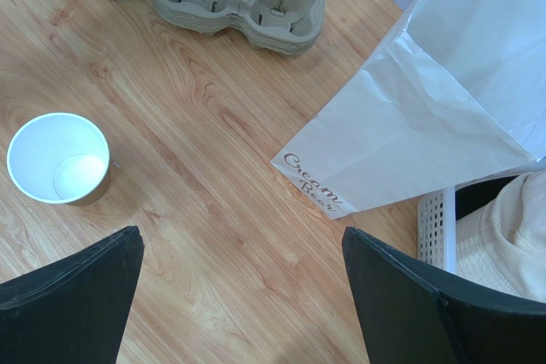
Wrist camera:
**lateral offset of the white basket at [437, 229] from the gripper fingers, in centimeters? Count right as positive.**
22.7

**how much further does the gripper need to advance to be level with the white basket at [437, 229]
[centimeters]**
15.0

